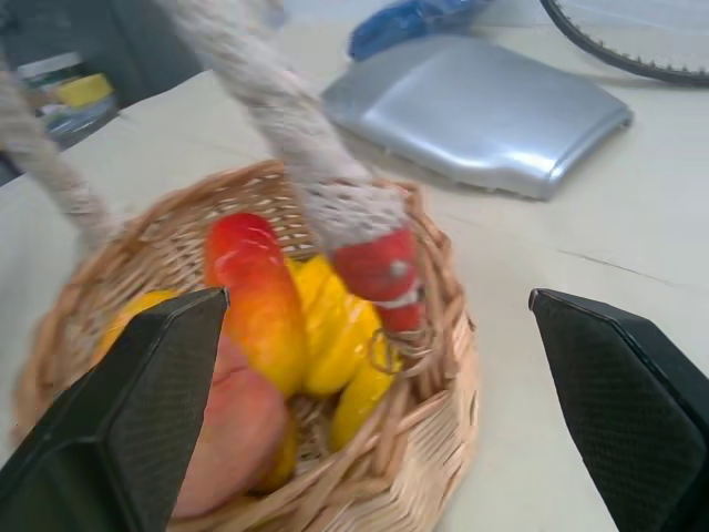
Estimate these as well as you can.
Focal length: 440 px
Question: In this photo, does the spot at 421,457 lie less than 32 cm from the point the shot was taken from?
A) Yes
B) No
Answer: A) Yes

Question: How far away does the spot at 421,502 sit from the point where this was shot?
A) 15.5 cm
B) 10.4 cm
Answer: A) 15.5 cm

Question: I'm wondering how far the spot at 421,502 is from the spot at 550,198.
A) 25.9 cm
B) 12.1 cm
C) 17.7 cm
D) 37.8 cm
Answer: A) 25.9 cm

